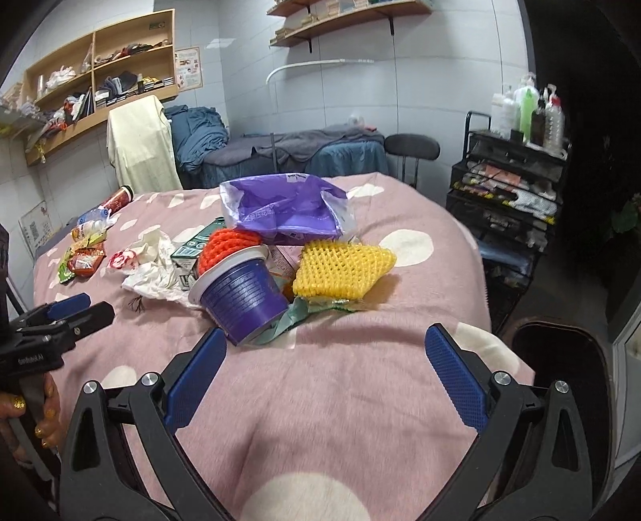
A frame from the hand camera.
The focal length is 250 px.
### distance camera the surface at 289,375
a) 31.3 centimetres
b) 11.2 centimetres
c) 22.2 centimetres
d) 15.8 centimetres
d) 15.8 centimetres

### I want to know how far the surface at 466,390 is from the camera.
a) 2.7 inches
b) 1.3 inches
a) 2.7 inches

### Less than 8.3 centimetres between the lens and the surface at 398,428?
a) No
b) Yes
a) No

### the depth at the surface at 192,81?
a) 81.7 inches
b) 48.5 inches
a) 81.7 inches

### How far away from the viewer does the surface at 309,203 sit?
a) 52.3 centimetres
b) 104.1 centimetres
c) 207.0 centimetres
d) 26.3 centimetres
d) 26.3 centimetres

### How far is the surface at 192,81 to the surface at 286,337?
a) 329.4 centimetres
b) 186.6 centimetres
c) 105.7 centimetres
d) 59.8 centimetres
a) 329.4 centimetres

